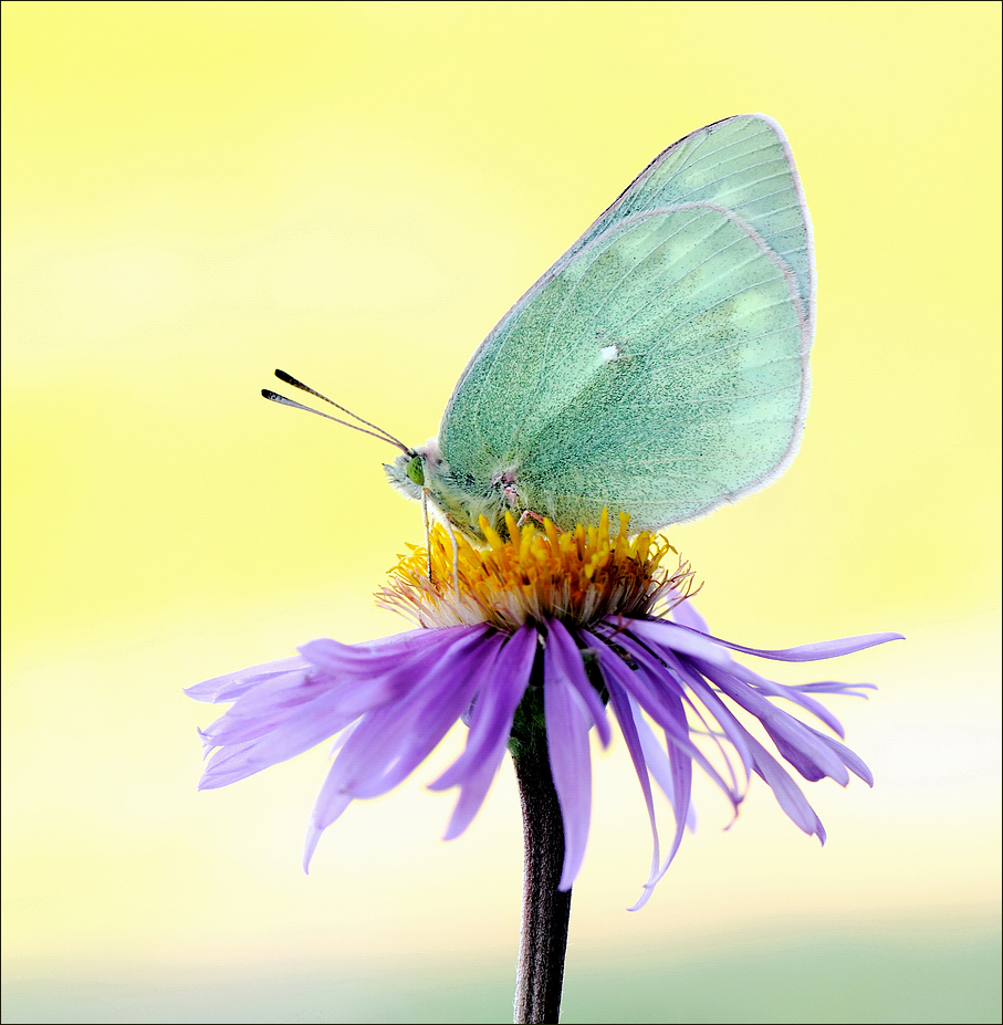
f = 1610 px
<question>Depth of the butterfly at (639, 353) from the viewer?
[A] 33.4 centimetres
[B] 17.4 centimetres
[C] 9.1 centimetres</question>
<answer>C</answer>
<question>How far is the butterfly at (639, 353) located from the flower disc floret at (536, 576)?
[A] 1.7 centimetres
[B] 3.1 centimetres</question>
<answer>A</answer>
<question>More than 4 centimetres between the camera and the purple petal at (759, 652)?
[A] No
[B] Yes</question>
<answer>B</answer>
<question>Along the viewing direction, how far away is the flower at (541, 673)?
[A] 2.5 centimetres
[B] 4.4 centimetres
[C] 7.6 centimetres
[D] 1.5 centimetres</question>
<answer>C</answer>
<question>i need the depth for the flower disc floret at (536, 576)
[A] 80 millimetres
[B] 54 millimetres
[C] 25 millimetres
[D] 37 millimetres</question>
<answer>A</answer>
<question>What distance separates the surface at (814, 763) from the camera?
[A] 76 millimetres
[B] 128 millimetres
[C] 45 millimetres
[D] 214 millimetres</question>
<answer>A</answer>
